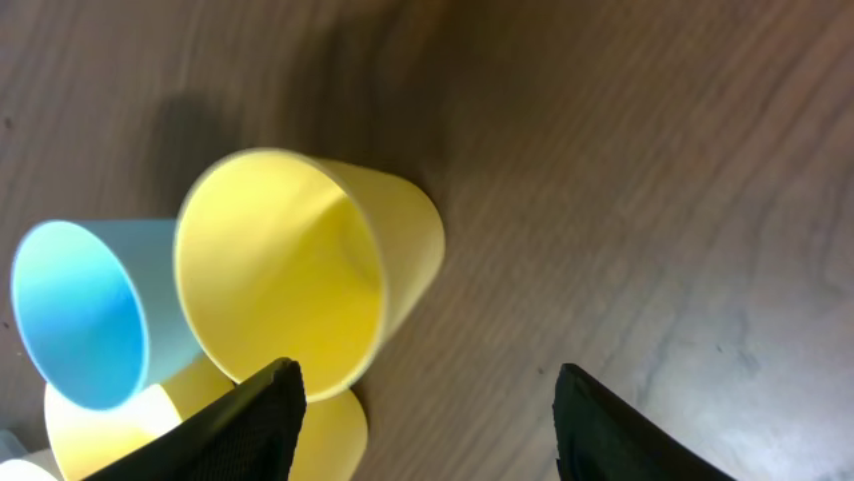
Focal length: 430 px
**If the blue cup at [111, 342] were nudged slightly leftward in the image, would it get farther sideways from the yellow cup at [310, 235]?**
yes

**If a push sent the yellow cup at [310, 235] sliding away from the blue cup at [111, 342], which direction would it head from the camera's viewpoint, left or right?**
right

